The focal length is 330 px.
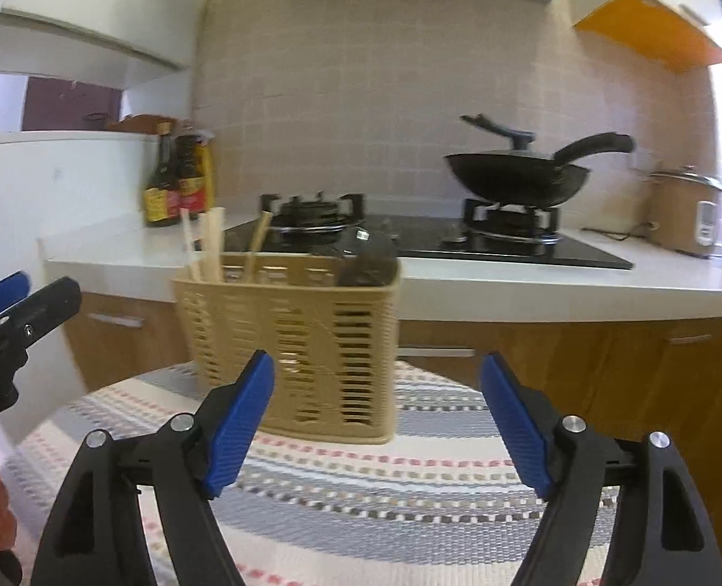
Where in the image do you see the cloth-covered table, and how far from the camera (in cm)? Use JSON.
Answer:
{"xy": [382, 492], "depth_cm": 21.7}

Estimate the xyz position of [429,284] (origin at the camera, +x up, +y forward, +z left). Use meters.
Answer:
(0.008, 0.351, -0.074)

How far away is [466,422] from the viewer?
0.279 metres

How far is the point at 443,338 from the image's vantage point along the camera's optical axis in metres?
0.384

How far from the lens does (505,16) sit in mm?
658

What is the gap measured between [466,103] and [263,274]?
2.657 feet

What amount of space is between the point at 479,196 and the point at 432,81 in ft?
1.411

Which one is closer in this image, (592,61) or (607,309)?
(607,309)

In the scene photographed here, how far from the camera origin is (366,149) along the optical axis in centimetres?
86.3

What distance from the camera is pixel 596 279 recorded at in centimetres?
35.1

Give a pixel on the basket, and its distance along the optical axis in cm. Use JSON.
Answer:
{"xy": [296, 338], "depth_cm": 23.2}

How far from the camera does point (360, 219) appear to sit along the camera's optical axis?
0.664m

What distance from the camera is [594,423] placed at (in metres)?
0.429

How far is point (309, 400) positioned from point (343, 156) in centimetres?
78.0

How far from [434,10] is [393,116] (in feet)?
1.256

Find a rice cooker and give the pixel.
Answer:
(686,210)

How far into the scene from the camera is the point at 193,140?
766mm

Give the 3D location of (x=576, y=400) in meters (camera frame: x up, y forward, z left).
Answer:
(-0.174, 0.414, -0.332)

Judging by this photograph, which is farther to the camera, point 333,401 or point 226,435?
point 333,401

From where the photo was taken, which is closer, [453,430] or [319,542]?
[319,542]

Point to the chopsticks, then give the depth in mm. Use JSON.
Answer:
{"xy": [210, 244], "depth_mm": 289}
